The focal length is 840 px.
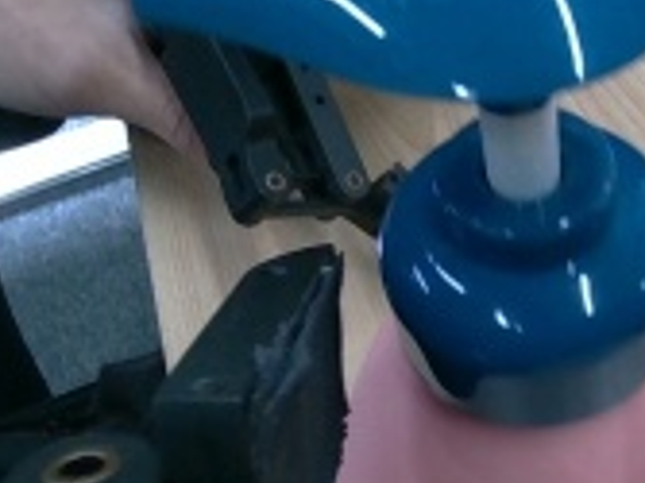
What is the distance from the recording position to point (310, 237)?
10.92 inches

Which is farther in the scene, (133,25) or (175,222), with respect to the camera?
(175,222)

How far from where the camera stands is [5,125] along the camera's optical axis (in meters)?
0.334

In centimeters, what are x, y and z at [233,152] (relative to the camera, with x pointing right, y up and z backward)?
(-2.1, 2.3, -22.2)

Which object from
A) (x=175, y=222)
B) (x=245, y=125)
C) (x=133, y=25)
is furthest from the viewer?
(x=175, y=222)

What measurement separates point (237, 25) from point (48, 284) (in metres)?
1.203

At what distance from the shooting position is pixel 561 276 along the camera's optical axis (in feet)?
0.242

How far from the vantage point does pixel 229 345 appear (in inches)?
3.18

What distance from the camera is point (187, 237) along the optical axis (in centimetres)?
29.2

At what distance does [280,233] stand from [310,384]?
0.200 meters

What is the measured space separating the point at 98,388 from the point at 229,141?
17.4 centimetres

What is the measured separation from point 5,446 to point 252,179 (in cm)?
18.5

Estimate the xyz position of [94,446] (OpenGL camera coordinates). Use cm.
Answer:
(-1.8, -1.7, -7.4)

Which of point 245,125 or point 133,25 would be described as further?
point 133,25

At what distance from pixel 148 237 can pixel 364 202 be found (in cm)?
9.9

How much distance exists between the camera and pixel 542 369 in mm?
81

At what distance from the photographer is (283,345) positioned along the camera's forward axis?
8.0 cm

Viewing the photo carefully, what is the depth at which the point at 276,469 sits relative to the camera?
0.074m

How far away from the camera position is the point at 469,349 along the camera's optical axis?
79 millimetres

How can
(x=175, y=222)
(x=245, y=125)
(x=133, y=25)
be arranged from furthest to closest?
(x=175, y=222) > (x=133, y=25) > (x=245, y=125)

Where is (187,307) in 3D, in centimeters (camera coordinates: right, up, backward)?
(-4.1, -2.1, -27.5)

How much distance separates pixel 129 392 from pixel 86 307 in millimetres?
876
